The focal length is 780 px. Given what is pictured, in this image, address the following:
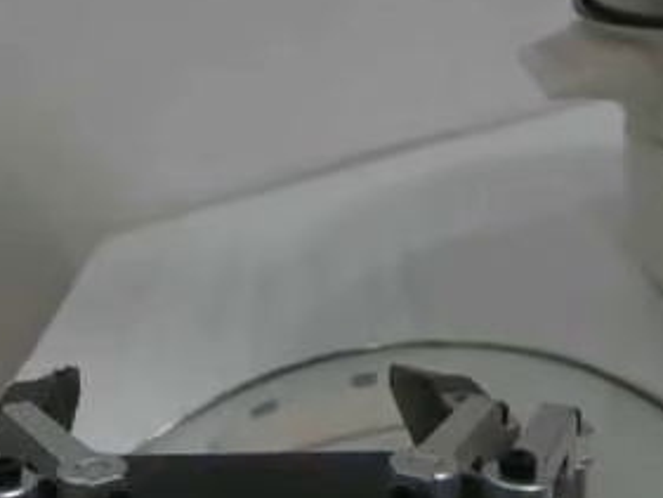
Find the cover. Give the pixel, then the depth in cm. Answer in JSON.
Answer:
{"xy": [614, 468], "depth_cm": 31.9}

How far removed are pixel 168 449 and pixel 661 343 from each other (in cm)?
23.8

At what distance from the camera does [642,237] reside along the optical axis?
0.408m

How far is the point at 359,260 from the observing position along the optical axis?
54.6cm

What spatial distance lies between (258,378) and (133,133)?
36.4cm

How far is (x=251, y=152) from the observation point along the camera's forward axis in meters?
0.726

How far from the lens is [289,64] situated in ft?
2.273

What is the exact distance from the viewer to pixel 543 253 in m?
0.488

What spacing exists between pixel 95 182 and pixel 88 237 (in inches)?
2.34

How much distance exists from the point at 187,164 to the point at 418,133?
0.215 metres

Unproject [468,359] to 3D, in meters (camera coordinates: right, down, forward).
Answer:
(0.064, 0.053, 0.403)

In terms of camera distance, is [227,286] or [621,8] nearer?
[621,8]

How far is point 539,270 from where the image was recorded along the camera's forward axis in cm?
47.3

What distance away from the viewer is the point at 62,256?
0.770 m

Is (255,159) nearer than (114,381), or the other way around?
(114,381)

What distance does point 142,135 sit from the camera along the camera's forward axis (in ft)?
2.359

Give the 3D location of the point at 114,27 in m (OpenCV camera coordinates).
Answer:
(-0.198, -0.202, 0.678)

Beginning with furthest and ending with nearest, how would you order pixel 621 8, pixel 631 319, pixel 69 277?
1. pixel 69 277
2. pixel 631 319
3. pixel 621 8
